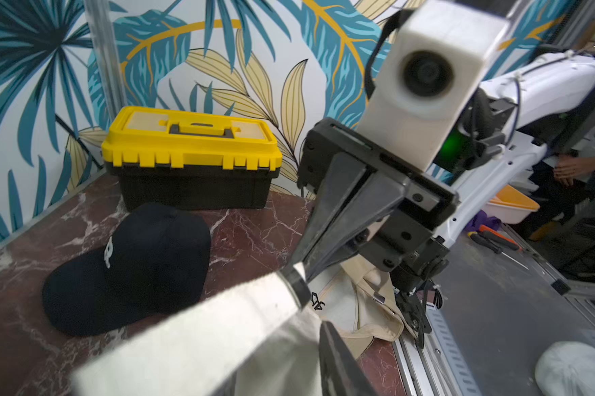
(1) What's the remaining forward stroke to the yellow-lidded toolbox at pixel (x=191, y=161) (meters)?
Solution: ~0.391 m
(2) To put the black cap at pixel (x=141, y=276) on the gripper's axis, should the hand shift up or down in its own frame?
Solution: Down
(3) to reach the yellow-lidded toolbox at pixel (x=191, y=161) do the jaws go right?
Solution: No
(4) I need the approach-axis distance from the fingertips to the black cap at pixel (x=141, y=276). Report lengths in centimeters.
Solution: ~19.0 cm
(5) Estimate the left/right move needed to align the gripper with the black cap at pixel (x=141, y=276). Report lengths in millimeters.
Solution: Left: 200 mm
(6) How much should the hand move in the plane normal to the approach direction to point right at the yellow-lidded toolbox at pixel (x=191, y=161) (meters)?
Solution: Left: 0.178 m, then down: 0.053 m
